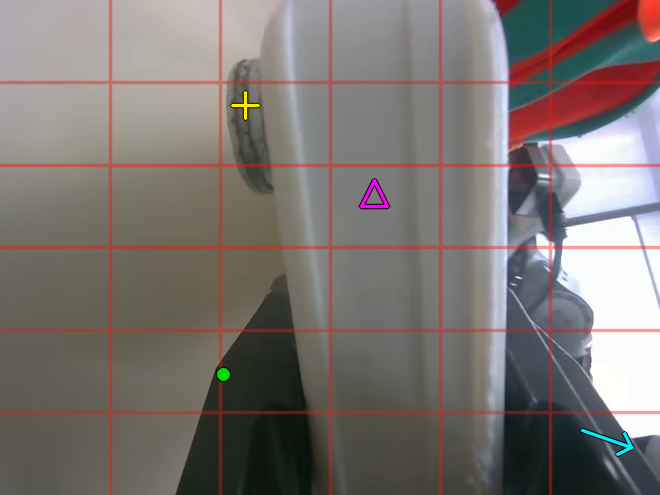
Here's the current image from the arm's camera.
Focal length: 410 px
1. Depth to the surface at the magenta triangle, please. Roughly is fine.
Roughly 6 cm
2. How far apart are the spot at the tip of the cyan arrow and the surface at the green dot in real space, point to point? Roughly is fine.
Roughly 6 cm
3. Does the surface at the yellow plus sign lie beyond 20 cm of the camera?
Nope
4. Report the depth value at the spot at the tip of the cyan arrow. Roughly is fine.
Roughly 6 cm
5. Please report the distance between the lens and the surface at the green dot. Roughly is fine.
Roughly 6 cm
